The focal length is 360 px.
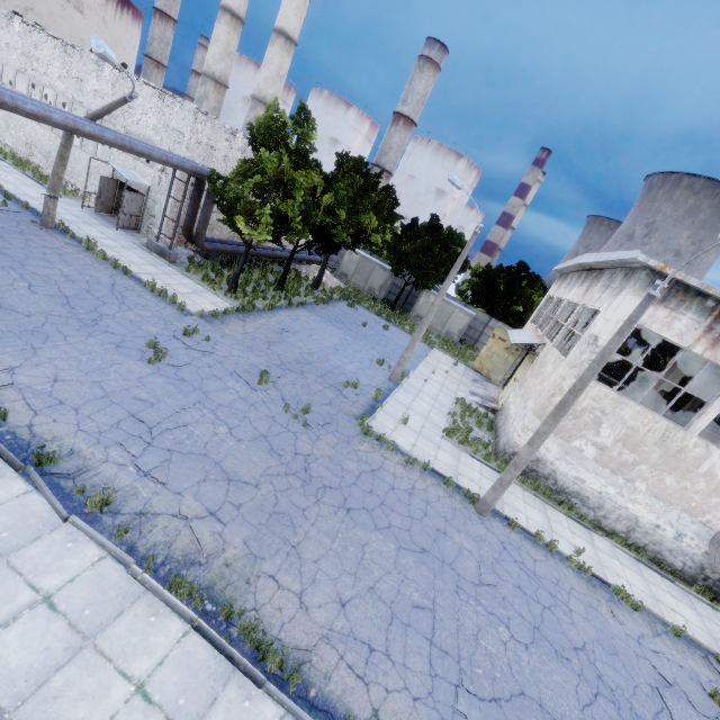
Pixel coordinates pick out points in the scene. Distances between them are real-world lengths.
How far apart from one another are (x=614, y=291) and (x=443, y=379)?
11354 millimetres

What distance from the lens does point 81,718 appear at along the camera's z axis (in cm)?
470

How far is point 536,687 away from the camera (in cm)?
791

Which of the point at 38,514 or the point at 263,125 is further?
the point at 263,125

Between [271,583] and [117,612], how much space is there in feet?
8.65

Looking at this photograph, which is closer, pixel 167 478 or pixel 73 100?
pixel 167 478

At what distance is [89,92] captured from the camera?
2145cm

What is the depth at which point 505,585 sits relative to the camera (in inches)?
401

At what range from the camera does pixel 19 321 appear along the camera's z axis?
10.7 metres

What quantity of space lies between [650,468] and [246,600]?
15.8 meters

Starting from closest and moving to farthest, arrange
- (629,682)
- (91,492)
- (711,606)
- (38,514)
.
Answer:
(38,514), (91,492), (629,682), (711,606)

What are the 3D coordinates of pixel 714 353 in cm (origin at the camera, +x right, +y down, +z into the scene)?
(1286, -22, 1305)

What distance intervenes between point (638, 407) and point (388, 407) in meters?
9.99

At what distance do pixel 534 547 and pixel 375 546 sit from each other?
21.7 ft

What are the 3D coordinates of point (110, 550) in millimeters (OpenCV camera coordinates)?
(-4467, 3418, 6453)

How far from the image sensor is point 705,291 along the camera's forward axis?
12570mm

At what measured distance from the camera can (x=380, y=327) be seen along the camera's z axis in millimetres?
28594

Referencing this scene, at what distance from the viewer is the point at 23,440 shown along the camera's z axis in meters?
7.57

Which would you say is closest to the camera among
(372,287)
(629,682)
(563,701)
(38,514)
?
(38,514)

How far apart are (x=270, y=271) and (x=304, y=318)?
783cm

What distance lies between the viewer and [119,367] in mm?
10891

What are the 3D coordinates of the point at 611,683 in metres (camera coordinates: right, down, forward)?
(6.22, 8.00, 8.91)

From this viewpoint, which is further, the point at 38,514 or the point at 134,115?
the point at 134,115
